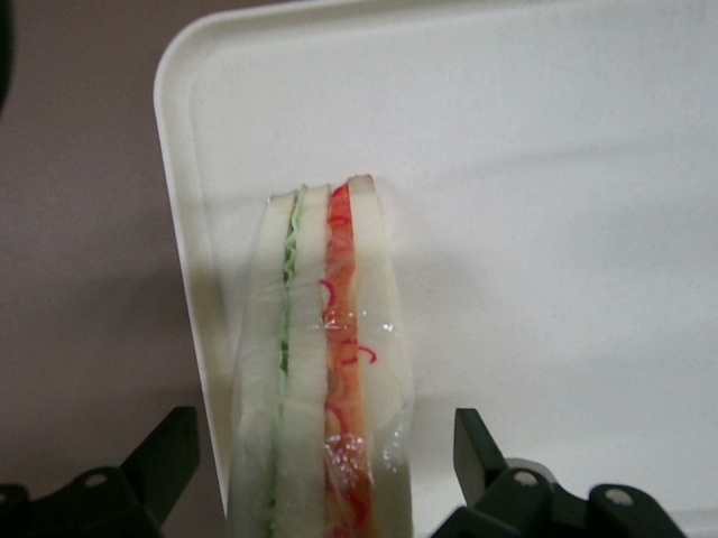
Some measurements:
Depth of the sandwich from the viewer (inches)? 5.2 inches
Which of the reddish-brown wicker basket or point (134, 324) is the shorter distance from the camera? I don't see any reddish-brown wicker basket in this image.
Give the pixel coordinates of the cream tray. (539, 168)
